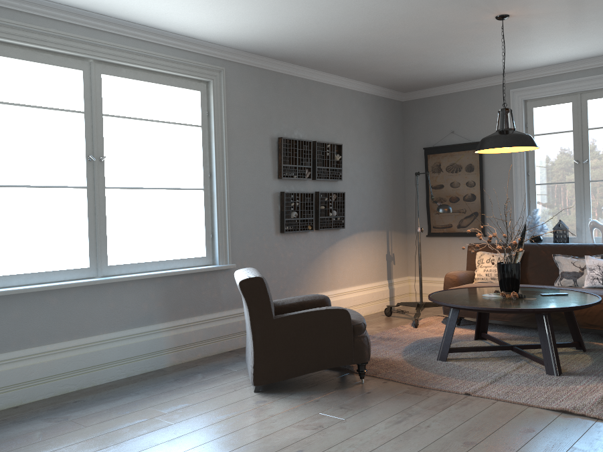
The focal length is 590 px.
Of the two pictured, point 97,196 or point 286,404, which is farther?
point 97,196

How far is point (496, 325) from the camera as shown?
238 inches

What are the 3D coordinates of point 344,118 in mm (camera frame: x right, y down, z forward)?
(491, -1240, 6796)

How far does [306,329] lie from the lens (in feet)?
13.3

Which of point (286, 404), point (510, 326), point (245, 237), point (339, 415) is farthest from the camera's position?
point (510, 326)

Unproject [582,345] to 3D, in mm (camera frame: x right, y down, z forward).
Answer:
(2269, 964, 4838)

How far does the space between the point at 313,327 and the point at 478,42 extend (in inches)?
125

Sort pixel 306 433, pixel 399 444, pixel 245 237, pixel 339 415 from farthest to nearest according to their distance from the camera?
pixel 245 237
pixel 339 415
pixel 306 433
pixel 399 444

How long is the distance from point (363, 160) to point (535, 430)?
4.32m

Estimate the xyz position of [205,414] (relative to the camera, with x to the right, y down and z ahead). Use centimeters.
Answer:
(-58, 115, 363)

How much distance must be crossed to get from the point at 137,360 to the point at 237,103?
8.09 feet

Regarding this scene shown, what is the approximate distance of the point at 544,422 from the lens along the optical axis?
3326 millimetres

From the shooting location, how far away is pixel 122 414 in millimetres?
3679

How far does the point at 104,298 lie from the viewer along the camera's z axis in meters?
4.45

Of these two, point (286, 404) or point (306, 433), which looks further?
point (286, 404)

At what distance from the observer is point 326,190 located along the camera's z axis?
652 cm

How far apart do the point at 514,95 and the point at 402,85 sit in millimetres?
1296

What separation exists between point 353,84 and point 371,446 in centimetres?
473

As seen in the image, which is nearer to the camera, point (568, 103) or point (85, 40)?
point (85, 40)

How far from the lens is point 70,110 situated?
4.30 m

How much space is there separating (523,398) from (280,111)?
3.55 metres

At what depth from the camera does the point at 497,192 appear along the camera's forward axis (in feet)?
23.0

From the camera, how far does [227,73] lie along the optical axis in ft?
17.8
